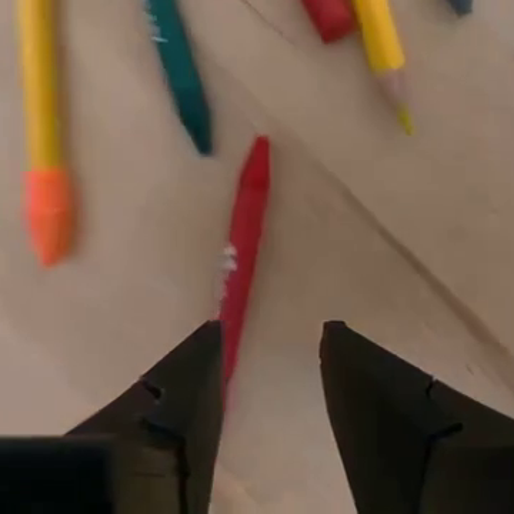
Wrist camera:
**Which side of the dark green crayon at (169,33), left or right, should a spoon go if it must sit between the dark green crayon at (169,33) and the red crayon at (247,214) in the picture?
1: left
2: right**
2

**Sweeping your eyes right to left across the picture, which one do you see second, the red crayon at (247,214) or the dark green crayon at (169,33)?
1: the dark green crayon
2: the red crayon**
1

